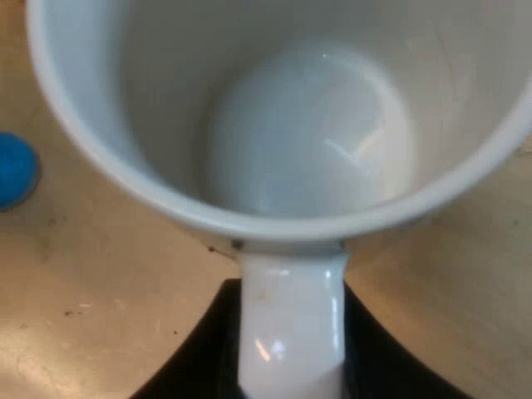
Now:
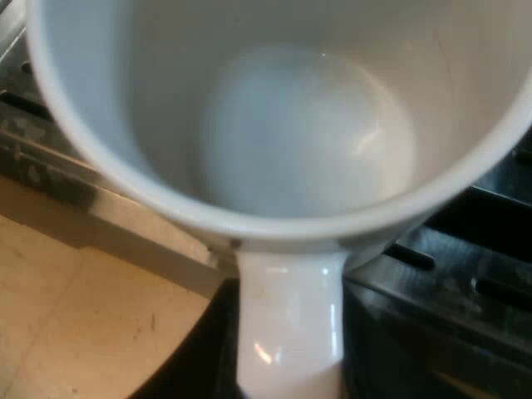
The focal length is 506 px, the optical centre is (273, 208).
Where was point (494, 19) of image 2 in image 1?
out of view
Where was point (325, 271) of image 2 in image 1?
moved
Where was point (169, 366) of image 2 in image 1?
on the gripper
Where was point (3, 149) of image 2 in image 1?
out of view
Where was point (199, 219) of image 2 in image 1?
moved
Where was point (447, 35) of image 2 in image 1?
out of view
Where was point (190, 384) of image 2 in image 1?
on the gripper
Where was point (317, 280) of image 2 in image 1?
moved
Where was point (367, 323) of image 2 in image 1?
on the gripper
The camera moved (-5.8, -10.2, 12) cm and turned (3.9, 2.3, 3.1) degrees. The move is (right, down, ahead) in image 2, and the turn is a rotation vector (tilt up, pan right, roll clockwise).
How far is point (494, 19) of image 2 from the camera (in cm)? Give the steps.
Same point in image 1: out of view, so can't triangulate
Depth by eye ≈ 10.6 cm
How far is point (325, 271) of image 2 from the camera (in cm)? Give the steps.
Same point in image 1: it moved, so can't triangulate
Depth by eye ≈ 9.1 cm
